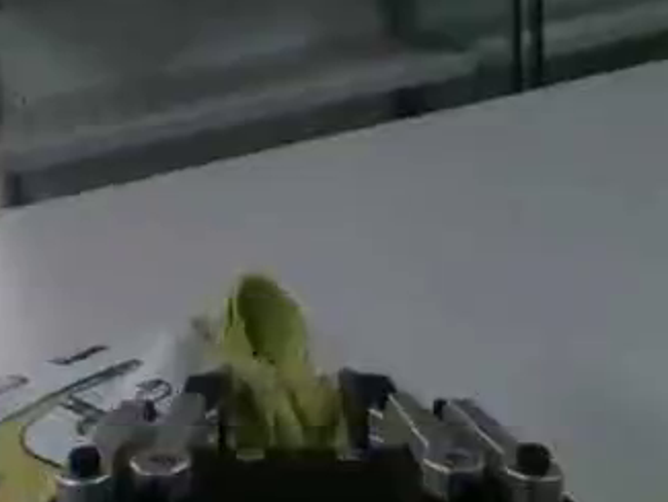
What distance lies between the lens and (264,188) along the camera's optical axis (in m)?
0.556

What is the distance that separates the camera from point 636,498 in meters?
0.239

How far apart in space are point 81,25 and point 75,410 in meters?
1.247

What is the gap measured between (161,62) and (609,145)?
3.641ft

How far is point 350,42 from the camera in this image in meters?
1.560

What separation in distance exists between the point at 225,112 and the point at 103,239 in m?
0.710

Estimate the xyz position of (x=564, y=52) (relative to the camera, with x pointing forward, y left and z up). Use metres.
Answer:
(1.388, -0.448, 0.393)

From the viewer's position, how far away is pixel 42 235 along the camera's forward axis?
0.511 metres

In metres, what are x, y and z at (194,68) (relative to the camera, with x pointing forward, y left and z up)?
(1.455, 0.310, 0.401)

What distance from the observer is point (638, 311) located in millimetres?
341

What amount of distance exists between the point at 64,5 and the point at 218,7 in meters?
0.328

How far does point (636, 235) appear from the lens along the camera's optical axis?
0.414 meters

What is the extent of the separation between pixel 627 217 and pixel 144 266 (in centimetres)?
30.5

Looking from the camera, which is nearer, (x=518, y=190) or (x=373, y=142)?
(x=518, y=190)

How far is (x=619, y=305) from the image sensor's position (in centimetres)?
34.6

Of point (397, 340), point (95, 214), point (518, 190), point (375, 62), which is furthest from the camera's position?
point (375, 62)

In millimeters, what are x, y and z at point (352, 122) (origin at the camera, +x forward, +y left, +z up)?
(1620, -39, 306)

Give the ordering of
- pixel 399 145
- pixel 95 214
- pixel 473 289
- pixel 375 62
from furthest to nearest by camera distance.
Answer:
pixel 375 62 > pixel 399 145 > pixel 95 214 > pixel 473 289

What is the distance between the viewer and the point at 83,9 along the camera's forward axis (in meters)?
1.336

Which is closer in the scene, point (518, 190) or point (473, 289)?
point (473, 289)

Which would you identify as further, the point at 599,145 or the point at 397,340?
the point at 599,145

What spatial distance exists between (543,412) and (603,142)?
1.152 feet

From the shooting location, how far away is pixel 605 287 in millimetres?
363
